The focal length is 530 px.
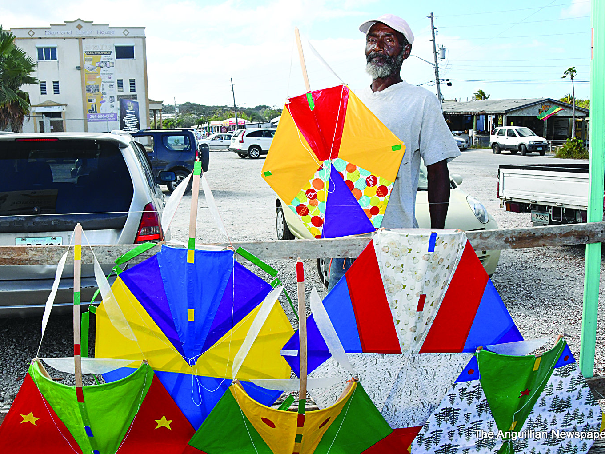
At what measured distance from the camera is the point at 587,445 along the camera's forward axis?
2209 mm

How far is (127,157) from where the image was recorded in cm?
376

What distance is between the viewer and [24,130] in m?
33.1

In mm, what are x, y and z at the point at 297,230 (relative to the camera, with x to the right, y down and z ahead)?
(-48, 32, 4754)

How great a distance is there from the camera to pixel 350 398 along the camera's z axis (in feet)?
6.62

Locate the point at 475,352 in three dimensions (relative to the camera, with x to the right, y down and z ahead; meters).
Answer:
(0.69, 0.50, 2.12)

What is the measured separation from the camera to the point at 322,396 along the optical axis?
213cm

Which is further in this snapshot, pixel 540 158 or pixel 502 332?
pixel 540 158

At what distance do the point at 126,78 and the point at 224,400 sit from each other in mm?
45171

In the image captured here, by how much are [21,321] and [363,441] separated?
324 centimetres

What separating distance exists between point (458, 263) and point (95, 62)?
45.9m

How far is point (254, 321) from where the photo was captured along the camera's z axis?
6.68ft

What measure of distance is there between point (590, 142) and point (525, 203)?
16.3 feet

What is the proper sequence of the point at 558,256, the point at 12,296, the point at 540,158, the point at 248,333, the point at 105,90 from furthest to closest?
the point at 105,90 → the point at 540,158 → the point at 558,256 → the point at 12,296 → the point at 248,333

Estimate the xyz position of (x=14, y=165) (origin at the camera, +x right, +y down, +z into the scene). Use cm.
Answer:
(-196, -42, 360)

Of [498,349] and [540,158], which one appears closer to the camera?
[498,349]

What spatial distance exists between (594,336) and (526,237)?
2.39 feet

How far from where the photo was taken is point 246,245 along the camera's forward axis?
2.30 meters

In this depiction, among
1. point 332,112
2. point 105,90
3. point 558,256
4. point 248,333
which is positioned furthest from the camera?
point 105,90

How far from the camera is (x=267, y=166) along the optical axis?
2428mm

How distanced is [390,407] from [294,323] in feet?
6.80

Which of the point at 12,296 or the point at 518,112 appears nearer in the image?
the point at 12,296

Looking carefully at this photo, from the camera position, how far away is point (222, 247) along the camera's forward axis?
2172mm
